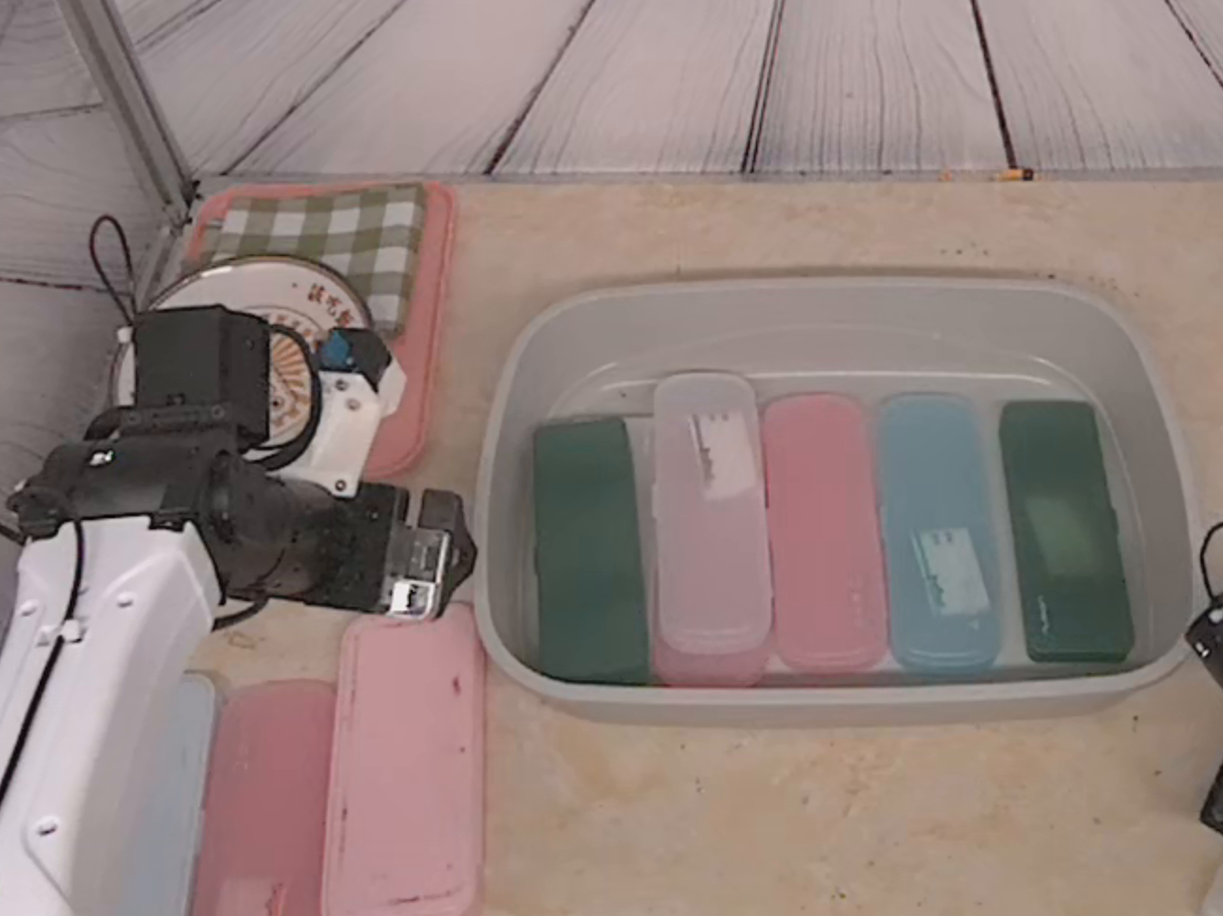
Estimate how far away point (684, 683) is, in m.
0.921
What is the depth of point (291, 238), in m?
1.187
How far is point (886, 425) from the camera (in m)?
1.060
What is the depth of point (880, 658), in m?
0.945
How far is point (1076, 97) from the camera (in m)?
1.210
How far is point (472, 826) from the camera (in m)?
0.858
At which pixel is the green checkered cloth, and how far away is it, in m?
(364, 232), 1.185 m
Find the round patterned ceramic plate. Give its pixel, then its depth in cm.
(293, 300), 112.1 cm
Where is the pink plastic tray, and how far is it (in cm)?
(415, 355), 111.0 cm
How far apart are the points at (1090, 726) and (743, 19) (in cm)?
59.5
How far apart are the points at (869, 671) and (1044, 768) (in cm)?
12.5
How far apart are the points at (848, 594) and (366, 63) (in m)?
0.595
